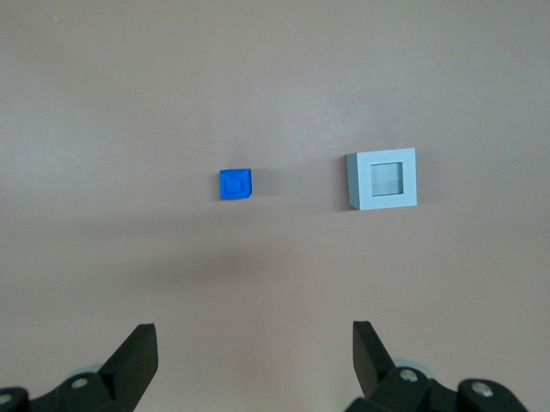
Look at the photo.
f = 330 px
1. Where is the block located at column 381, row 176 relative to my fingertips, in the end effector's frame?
Right by 17.0 centimeters; up by 5.3 centimeters; forward by 38.1 centimeters
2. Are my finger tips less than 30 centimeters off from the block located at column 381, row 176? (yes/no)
No
